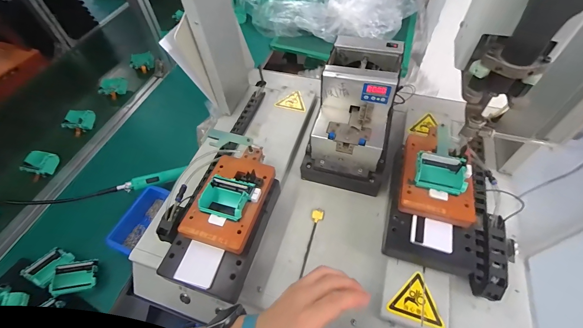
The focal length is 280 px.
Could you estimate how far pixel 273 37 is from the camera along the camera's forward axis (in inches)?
42.64

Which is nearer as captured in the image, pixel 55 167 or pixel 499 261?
pixel 499 261

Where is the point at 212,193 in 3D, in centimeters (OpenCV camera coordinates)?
(-12.6, 4.8, 44.5)

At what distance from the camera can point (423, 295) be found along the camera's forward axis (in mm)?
405

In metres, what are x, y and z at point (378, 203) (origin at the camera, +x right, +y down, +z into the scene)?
(0.161, 0.073, 0.518)

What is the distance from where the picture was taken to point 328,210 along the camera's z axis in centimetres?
51.2

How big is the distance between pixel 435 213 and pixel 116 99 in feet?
3.197

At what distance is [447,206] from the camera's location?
1.338 ft

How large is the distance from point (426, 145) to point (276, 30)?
85.6 cm

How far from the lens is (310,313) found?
0.292 m

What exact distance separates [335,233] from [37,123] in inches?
44.73

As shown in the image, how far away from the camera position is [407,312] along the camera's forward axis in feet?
1.294

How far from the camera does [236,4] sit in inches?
47.62

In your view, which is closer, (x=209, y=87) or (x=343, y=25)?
(x=209, y=87)

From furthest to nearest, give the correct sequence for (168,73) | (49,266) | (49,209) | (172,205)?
(168,73) → (49,209) → (49,266) → (172,205)

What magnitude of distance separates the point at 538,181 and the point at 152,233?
70.1 centimetres

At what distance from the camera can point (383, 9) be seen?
1068 mm

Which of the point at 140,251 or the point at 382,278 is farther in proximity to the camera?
the point at 140,251

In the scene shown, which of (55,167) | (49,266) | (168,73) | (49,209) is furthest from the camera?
(168,73)

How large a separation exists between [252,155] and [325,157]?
135 millimetres

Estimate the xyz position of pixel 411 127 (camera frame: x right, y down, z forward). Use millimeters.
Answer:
(259, -79, 600)

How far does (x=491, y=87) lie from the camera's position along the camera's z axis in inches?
12.44

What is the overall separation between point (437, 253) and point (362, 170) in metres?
0.177
